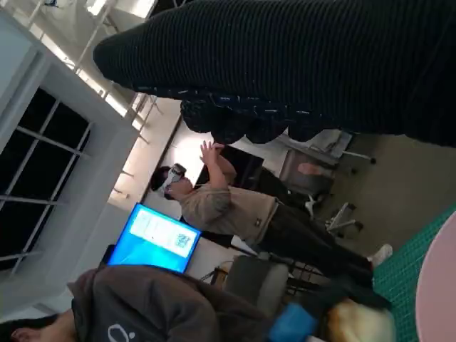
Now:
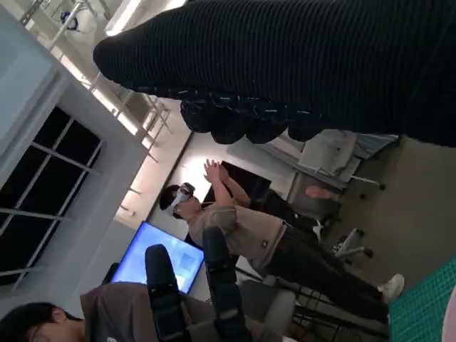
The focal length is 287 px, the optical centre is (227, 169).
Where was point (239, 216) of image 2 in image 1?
[232, 197]
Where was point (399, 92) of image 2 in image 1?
on the gripper
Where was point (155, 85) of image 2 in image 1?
on the gripper
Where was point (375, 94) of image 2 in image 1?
on the gripper
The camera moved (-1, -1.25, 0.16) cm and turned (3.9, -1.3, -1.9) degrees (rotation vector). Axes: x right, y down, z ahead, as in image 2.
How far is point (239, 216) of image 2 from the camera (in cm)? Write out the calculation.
In image 1: (232, 197)
Lens distortion: small
With the camera's turn undone = (232, 197) rotated by (-3.9, 1.3, 1.9) degrees = (237, 217)
Parallax in x = 237 - 239 = -2 px, too small to triangulate
Estimated depth ≈ 137.8 cm
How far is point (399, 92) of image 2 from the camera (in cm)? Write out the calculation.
In image 1: it moves with the camera, so can't triangulate
Estimated depth ≈ 6.3 cm
